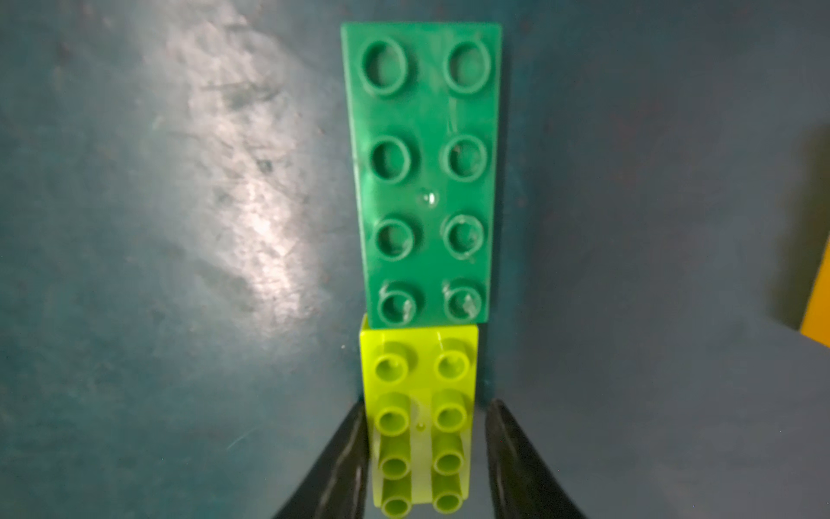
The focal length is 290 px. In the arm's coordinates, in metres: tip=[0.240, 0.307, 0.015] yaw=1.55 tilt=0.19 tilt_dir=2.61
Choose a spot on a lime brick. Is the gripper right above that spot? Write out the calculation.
Lime brick: pixel (419, 405)
Going straight down, the gripper lands at: (418, 423)
Offset right in the picture ≈ 0.000 m
Offset up in the picture ≈ 0.011 m
Picture right, in the arm's axes = (cos(yaw), sin(yaw)) = (cos(1.55), sin(1.55)) = (0.021, 1.000)
Picture up, in the arm's axes = (-sin(yaw), cos(yaw)) = (-1.000, 0.021)
Move = offset right × picture right + offset up × picture up = 0.000 × (0.021, 1.000) + 0.011 × (-1.000, 0.021) = (-0.011, 0.000) m
New position = tip + move = (0.240, 0.307) + (-0.011, 0.000) = (0.229, 0.307) m
Length of the move = √((-0.011)² + 0.000²) = 0.011 m
Lined up (within 0.02 m)? 0.011 < 0.02, so yes
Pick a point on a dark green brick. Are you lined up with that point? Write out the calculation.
Dark green brick: pixel (424, 171)
Going straight down, the gripper lands at: (418, 423)
Offset right in the picture ≈ 0.000 m
Offset up in the picture ≈ 0.074 m
Picture right, in the arm's axes = (cos(yaw), sin(yaw)) = (cos(1.55), sin(1.55)) = (0.021, 1.000)
Picture up, in the arm's axes = (-sin(yaw), cos(yaw)) = (-1.000, 0.021)
Move = offset right × picture right + offset up × picture up = 0.000 × (0.021, 1.000) + 0.074 × (-1.000, 0.021) = (-0.074, 0.002) m
New position = tip + move = (0.240, 0.307) + (-0.074, 0.002) = (0.166, 0.309) m
Length of the move = √((-0.074)² + 0.002²) = 0.074 m
Lined up (within 0.02 m)? 0.074 ≥ 0.02, so no
